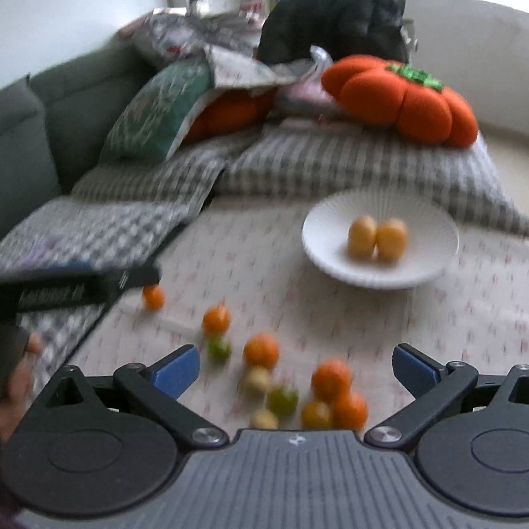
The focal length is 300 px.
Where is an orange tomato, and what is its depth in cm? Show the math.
Location: (331, 377)
Edge pixels: (312, 390), (349, 368)
Apparent span = √((349 − 312)² + (390 − 368)²) = 43 px
True span ≈ 4.0 cm
Depth = focal length × true span / apparent span = 300 × 4.0 / 43 = 27.9 cm
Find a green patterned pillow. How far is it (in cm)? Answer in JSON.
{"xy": [156, 120], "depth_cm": 54.3}
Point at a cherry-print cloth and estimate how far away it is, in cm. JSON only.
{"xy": [512, 300], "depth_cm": 33.5}
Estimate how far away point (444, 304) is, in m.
0.346
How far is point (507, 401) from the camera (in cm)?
6.0
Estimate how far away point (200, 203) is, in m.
0.525
